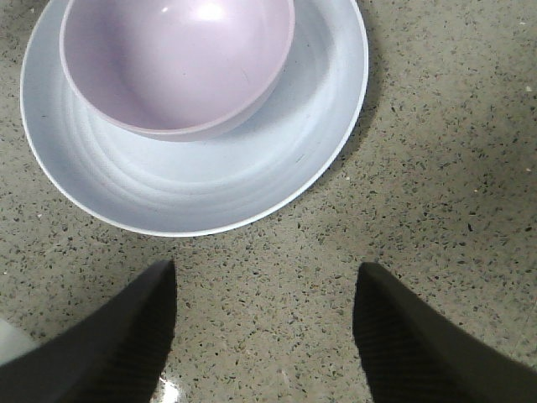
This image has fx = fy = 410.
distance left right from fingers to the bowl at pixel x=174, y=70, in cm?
left 6.2 cm
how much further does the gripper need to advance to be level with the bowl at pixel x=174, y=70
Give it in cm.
19.4 cm
